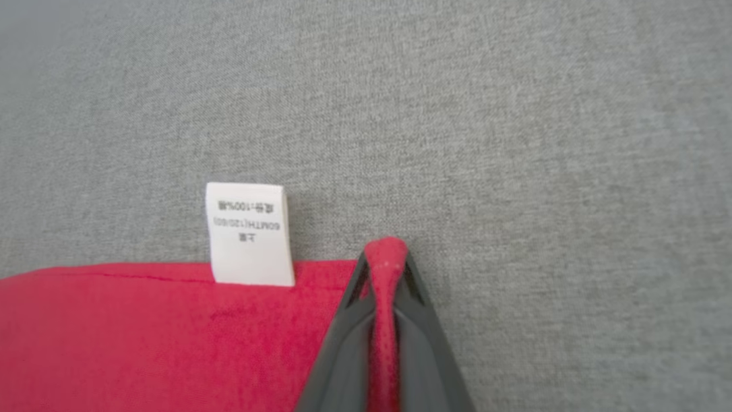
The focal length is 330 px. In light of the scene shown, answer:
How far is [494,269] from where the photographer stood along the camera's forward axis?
0.085 m

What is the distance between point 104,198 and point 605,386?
0.608 feet

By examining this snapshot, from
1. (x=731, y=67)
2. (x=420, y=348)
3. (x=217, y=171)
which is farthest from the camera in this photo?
(x=217, y=171)

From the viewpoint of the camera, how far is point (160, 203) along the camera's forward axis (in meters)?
0.130

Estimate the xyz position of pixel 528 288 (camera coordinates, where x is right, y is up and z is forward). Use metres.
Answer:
(0.041, -0.021, 0.082)

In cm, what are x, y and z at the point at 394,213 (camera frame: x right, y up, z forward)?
(0.8, -0.2, 9.8)

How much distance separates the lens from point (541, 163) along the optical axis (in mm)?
91

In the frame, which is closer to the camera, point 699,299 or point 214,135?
point 699,299

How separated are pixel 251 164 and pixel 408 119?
0.058m

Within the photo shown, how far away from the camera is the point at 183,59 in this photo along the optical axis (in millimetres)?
157

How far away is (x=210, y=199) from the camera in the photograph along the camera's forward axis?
0.317 ft

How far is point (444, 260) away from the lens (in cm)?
9.0

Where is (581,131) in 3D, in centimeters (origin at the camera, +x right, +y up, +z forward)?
(6.0, 2.1, 9.0)

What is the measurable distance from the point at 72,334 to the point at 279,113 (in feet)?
0.363

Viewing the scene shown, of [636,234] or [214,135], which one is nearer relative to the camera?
[636,234]

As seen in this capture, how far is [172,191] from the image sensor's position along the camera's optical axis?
13.0 cm

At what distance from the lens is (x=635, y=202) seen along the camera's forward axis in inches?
3.17

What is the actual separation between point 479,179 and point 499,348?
0.046 m

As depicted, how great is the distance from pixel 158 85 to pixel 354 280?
0.455 ft

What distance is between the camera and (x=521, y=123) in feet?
0.315

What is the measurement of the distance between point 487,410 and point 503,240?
43 mm

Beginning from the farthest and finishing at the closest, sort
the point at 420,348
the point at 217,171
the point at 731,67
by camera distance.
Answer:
1. the point at 217,171
2. the point at 731,67
3. the point at 420,348

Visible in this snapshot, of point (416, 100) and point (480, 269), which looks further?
point (416, 100)
